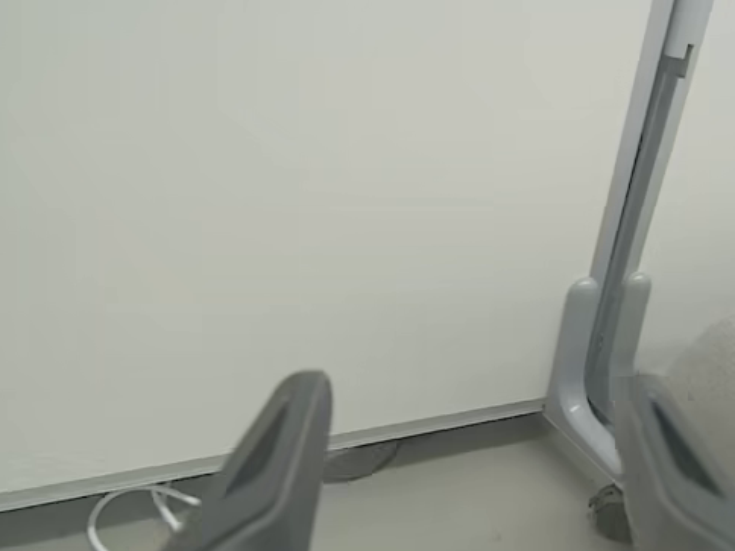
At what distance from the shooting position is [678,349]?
94.6 centimetres

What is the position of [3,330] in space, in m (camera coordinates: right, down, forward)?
(-0.290, 0.046, 0.652)

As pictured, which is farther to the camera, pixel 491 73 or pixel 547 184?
pixel 547 184

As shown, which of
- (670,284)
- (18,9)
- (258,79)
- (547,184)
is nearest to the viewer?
(18,9)

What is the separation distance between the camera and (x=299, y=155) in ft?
2.198

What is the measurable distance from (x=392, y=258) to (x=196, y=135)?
0.214 meters

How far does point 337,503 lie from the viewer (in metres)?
0.825

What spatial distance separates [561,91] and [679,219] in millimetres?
246

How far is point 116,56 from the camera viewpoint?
0.594 m

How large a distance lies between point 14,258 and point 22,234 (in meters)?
0.021

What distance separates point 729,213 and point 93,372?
72.3 cm

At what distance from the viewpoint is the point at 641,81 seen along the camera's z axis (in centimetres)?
75.0

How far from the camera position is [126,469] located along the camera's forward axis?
74.4 cm

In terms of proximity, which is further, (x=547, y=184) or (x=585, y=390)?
(x=585, y=390)

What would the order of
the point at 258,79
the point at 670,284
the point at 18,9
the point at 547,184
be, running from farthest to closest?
the point at 670,284 → the point at 547,184 → the point at 258,79 → the point at 18,9

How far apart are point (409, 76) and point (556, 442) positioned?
521mm

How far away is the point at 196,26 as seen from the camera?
0.603m

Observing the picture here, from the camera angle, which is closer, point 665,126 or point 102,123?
point 102,123

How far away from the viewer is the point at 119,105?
1.997 ft

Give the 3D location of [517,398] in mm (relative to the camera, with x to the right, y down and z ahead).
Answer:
(183, 150, 882)

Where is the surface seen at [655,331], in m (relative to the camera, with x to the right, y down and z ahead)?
(0.375, 0.072, 0.922)

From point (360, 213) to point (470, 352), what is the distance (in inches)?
8.68

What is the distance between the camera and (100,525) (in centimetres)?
78.0
